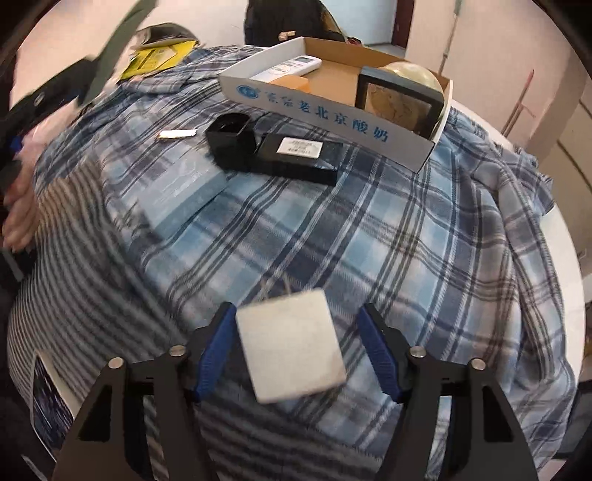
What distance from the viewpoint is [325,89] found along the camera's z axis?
0.227 metres

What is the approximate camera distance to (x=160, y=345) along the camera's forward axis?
0.354 feet

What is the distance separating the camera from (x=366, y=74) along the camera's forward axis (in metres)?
0.126

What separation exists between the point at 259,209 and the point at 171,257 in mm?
70

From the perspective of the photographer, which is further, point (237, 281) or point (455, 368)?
point (237, 281)

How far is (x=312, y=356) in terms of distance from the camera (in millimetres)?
110

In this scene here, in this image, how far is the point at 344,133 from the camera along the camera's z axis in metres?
0.183

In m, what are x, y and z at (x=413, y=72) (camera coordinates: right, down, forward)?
(0.101, -0.149, 0.131)

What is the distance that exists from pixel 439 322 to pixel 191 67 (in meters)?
0.494

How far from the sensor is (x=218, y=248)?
145 mm

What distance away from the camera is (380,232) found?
0.481ft

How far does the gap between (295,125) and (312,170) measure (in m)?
0.076

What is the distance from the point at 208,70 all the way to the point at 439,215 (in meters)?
0.399

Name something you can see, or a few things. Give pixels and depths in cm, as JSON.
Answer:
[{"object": "black cup", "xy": [231, 139], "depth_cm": 14.2}, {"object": "remote", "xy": [292, 67], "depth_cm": 23.2}, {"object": "grey-blue packet", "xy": [181, 192], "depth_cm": 14.3}, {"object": "small clip", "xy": [178, 134], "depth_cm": 20.0}, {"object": "black case", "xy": [298, 160], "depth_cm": 15.5}, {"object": "white square adapter", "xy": [292, 350], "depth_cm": 11.1}]

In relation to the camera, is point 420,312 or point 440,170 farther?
point 440,170

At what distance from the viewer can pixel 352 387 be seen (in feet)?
0.349

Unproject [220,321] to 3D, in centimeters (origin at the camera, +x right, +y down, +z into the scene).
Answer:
(-3.3, 3.4, 9.5)

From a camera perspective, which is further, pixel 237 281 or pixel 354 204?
pixel 354 204
